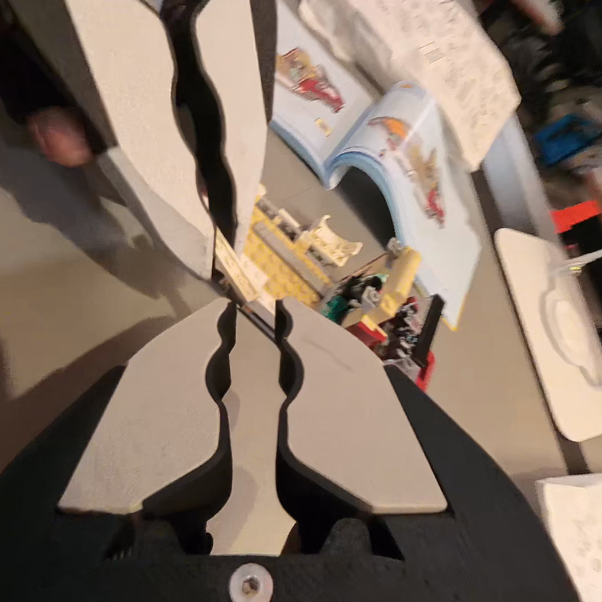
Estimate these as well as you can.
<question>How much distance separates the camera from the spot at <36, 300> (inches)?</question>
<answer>5.8</answer>
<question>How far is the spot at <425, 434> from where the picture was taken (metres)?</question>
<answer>0.078</answer>
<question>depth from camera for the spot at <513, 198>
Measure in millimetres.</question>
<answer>508</answer>
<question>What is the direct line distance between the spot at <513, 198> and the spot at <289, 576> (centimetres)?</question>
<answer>55.1</answer>
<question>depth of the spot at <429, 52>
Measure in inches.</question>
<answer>14.8</answer>
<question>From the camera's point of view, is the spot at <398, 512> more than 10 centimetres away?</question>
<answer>no</answer>
